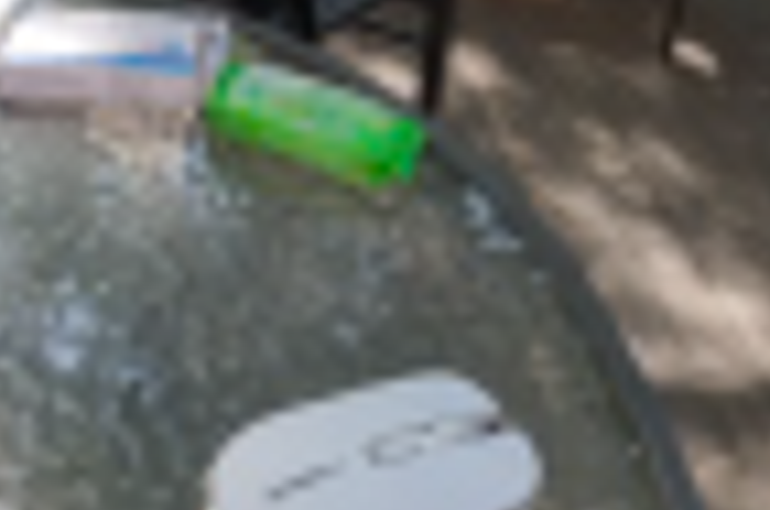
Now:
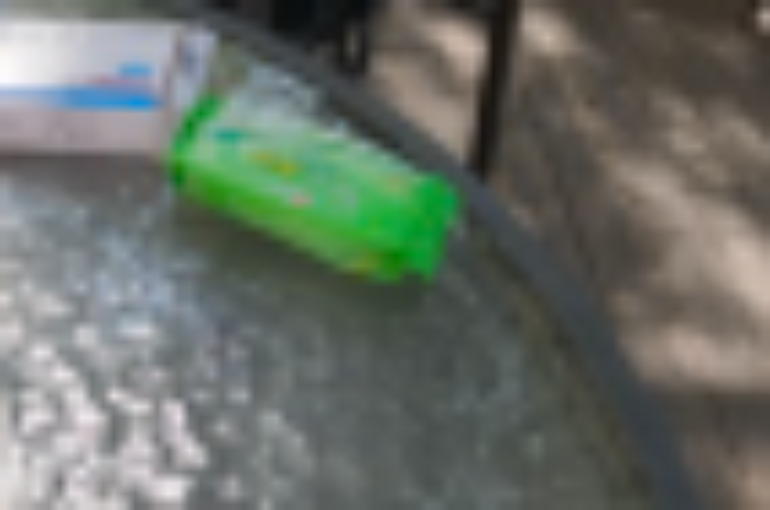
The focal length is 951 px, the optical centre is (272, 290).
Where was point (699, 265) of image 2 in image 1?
[622, 276]
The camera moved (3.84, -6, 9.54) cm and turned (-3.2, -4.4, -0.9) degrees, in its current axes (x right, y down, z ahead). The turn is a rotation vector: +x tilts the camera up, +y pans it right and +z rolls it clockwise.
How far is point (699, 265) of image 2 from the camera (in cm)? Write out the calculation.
In image 1: (622, 276)
Lens distortion: too large to triangulate
Depth: about 138.0 cm
